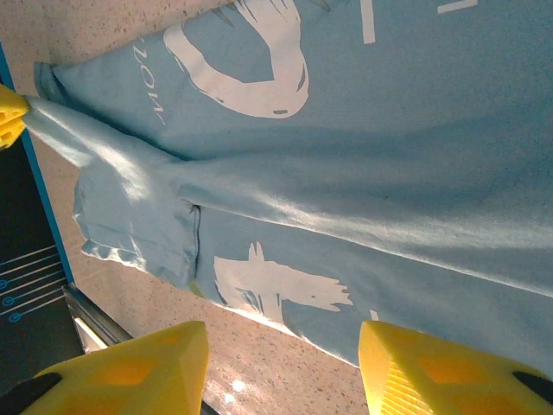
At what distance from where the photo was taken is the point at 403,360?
67mm

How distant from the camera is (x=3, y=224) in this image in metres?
0.579

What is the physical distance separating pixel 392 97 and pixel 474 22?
38mm

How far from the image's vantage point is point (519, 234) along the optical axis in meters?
0.129

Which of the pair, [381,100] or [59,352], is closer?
[381,100]

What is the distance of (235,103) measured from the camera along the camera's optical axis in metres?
0.204

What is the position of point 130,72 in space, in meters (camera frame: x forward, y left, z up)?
(0.266, 0.116, 0.110)

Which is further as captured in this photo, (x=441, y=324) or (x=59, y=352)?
(x=59, y=352)

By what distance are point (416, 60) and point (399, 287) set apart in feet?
0.348

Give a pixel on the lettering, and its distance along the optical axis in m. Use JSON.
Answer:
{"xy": [251, 52], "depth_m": 0.184}

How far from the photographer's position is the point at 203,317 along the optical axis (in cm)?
32.0

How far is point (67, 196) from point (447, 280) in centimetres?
49.2

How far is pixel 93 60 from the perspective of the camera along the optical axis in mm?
296

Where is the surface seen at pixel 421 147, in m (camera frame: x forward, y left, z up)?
(0.143, -0.061, 0.027)

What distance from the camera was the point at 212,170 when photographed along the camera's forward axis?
22.1cm

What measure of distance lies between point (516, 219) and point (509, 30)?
6.7cm

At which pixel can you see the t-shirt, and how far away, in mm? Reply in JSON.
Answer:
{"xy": [389, 172], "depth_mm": 156}

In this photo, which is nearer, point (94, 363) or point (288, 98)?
point (94, 363)

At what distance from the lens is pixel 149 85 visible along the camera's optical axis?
0.838ft
